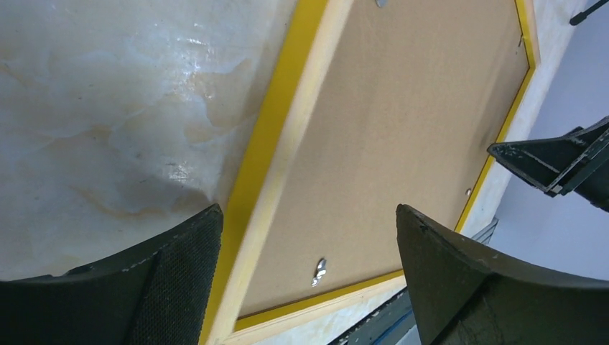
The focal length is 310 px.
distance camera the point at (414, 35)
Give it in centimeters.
22 cm
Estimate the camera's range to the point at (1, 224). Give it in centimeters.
10 cm
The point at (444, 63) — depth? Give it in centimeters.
26 cm
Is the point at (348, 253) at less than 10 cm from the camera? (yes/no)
no
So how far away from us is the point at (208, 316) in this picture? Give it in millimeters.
164 mm
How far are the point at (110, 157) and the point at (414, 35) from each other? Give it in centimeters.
20 cm
